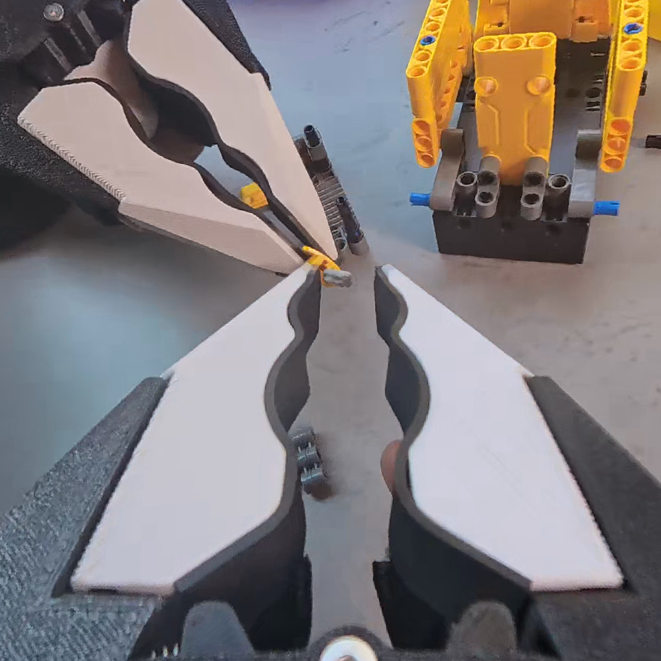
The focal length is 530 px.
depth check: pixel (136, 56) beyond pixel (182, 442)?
Yes.

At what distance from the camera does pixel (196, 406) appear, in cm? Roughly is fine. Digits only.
9

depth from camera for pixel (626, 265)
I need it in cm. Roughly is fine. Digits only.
20

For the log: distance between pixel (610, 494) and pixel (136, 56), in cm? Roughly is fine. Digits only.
17

